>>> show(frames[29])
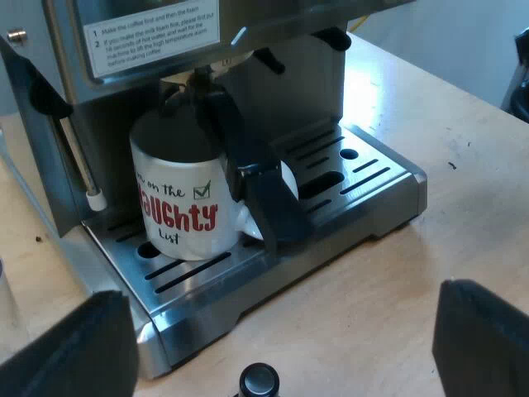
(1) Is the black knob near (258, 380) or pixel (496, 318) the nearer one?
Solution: pixel (496, 318)
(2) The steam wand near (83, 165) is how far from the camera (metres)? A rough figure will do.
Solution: 0.36
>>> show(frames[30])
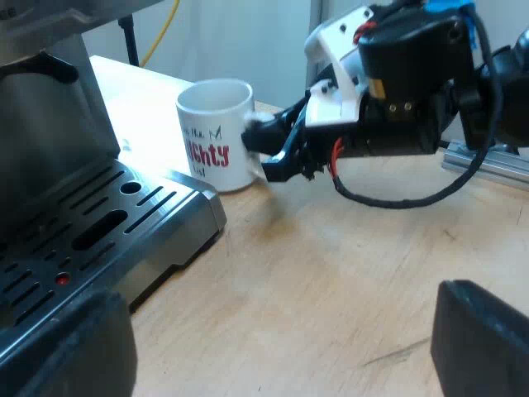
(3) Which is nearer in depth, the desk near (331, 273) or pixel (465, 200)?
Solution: desk near (331, 273)
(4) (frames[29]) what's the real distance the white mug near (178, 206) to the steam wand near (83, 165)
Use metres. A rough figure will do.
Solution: 0.08
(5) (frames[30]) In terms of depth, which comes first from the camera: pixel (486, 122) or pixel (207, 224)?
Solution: pixel (486, 122)
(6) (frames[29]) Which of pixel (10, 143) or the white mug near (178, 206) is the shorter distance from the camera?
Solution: white mug near (178, 206)
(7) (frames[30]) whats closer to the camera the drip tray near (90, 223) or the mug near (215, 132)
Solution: drip tray
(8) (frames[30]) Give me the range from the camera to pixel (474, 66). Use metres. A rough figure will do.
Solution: 0.34
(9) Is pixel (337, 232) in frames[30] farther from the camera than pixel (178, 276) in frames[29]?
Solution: yes
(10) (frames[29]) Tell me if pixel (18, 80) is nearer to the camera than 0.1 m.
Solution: no
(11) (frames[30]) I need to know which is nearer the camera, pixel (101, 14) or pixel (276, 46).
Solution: pixel (101, 14)
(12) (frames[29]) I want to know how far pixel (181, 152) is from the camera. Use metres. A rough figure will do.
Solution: 0.34
